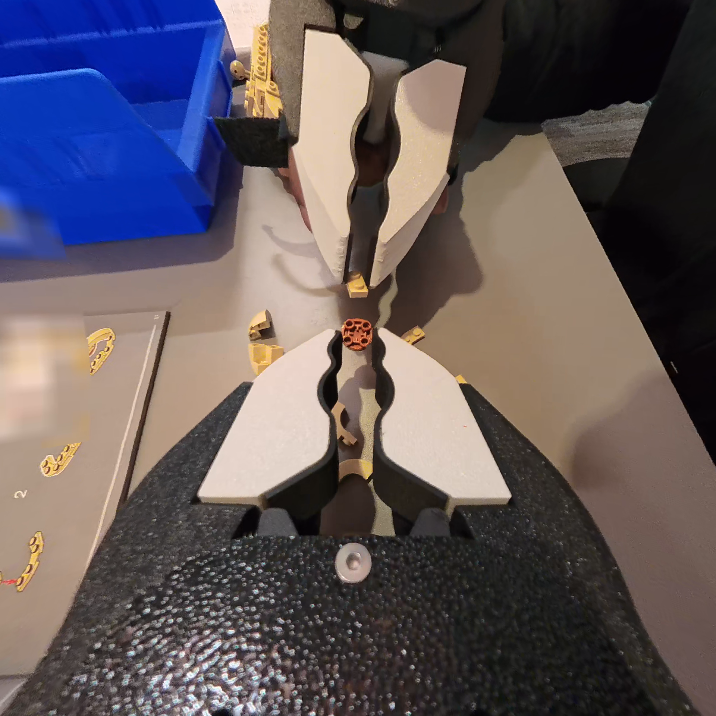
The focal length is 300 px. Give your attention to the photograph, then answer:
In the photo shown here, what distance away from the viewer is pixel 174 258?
0.224 m

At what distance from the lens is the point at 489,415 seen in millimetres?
83

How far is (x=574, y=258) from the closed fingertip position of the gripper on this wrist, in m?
0.174

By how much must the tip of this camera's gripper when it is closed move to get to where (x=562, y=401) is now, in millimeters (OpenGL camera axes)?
(116, -35, -25)

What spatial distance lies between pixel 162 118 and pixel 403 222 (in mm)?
325

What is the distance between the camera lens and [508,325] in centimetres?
18.9

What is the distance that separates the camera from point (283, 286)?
8.25 inches

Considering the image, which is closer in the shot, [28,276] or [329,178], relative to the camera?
[329,178]

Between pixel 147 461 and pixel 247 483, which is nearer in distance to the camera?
pixel 247 483

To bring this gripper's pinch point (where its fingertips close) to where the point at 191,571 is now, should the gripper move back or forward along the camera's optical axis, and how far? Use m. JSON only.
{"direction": "back", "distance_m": 0.095}

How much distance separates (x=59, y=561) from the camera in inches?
5.64

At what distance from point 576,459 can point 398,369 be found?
12.4 centimetres

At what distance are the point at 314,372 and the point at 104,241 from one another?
24.7cm

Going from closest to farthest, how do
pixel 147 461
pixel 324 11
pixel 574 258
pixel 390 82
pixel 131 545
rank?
pixel 131 545, pixel 324 11, pixel 390 82, pixel 147 461, pixel 574 258

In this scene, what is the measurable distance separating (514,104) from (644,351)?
22.2cm

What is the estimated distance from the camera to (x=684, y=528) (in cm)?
14.1

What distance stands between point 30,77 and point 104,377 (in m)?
0.146

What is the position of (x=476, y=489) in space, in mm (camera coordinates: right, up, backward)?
(25, -28, -64)

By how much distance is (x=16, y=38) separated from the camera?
10.21 inches

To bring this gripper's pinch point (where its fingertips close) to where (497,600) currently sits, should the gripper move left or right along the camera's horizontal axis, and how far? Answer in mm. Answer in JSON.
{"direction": "right", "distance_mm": 22}

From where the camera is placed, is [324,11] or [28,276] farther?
[28,276]

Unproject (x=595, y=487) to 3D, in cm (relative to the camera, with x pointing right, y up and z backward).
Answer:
(11.9, -6.5, -15.0)

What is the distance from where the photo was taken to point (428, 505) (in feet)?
0.212

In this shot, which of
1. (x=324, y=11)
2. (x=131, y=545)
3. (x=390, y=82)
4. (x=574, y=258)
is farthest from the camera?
(x=574, y=258)

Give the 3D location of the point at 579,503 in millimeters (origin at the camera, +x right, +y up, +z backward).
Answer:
(46, -30, -62)

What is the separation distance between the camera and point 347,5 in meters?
0.114

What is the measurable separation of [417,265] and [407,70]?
0.106m
